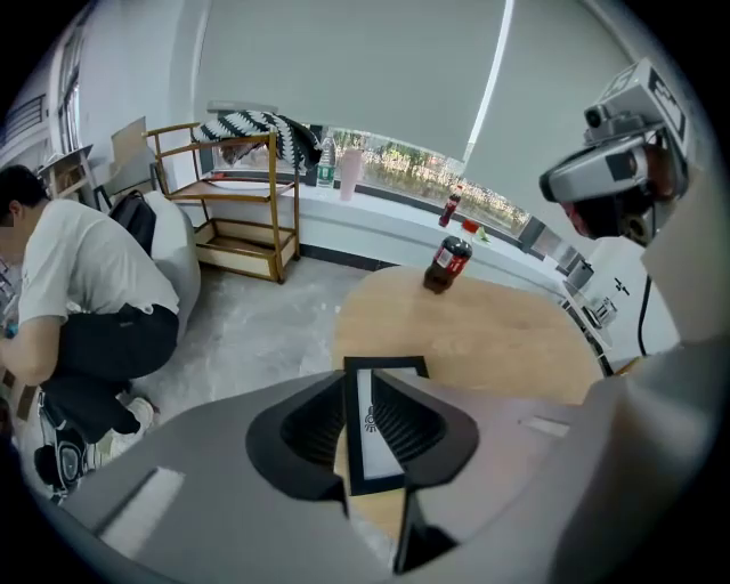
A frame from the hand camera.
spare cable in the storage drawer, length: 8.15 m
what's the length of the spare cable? 8.15 m
How much farther than the spot at pixel x=241, y=370 is the spot at pixel x=236, y=310 from the camera? 16.4 centimeters
which of the bottle at x=446, y=264 and the spot at pixel x=379, y=136 does the camera see from farther away The spot at pixel x=379, y=136
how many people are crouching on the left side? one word One
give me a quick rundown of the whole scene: A gripper is held over a light wooden table in a bright room with grey blinds over the windows. There's a dark soda bottle and a black-framed item on the table, with more bottles along the windowsill. A person in a white top is crouching on the left near a wooden rack.
how far away is the spot at pixel x=399, y=254 from the camera in this shot 100.5 centimeters
depth of the wooden shelf at x=234, y=217 91.3 centimeters
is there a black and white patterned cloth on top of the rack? Yes, a black and white patterned cloth is draped over the top of it.
